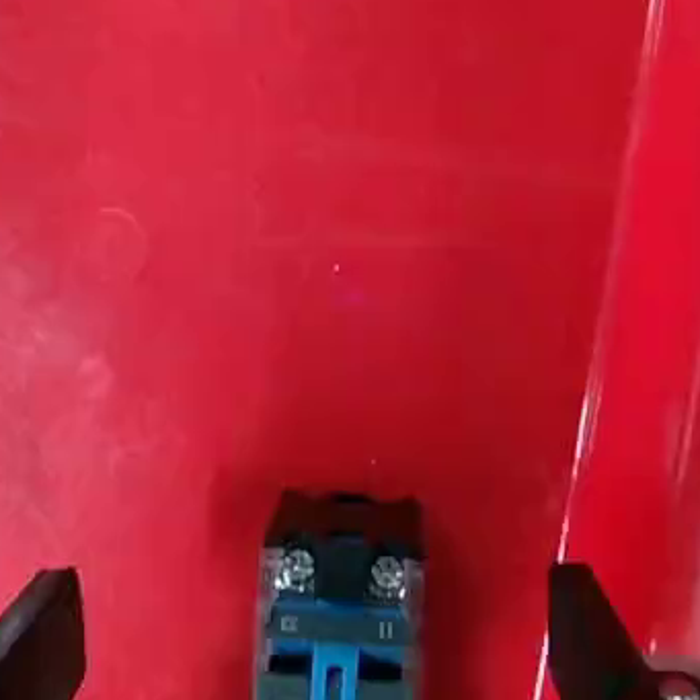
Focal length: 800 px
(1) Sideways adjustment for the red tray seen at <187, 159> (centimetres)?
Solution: Left 3.0 centimetres
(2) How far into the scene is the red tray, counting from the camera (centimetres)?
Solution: 17.3 centimetres
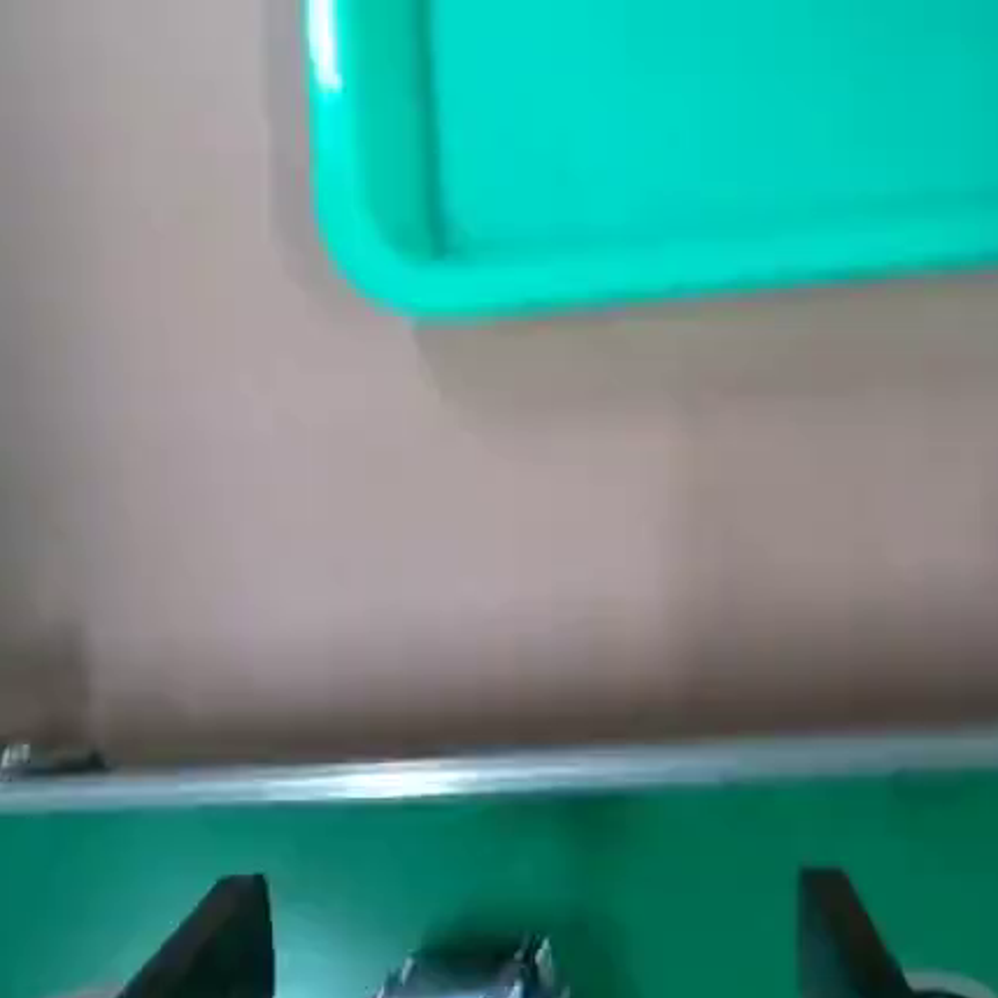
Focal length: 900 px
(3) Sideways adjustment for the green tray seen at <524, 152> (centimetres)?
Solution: Left 1.2 centimetres
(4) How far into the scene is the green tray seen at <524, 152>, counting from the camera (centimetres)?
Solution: 27.2 centimetres
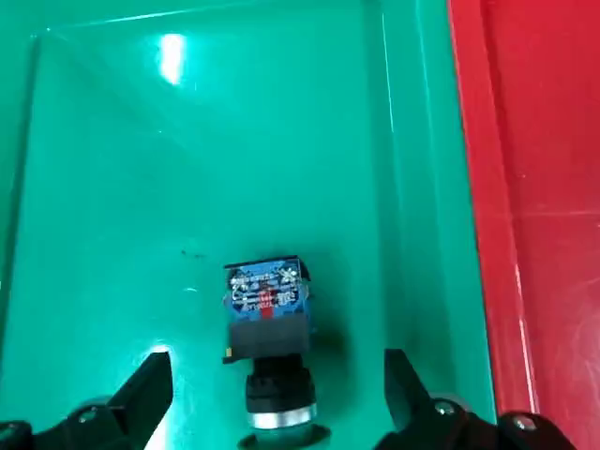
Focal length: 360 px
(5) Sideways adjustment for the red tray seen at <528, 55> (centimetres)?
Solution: Right 12.6 centimetres
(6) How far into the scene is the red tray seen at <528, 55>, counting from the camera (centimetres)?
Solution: 18.6 centimetres
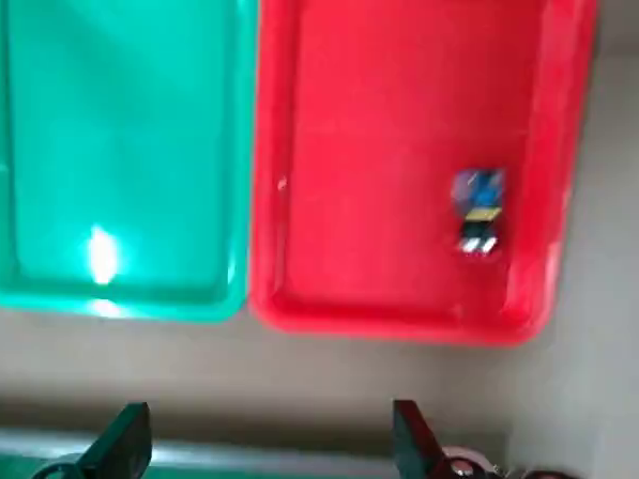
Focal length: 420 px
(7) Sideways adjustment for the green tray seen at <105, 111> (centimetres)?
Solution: Left 17.0 centimetres
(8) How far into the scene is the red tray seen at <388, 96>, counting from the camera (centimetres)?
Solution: 36.4 centimetres
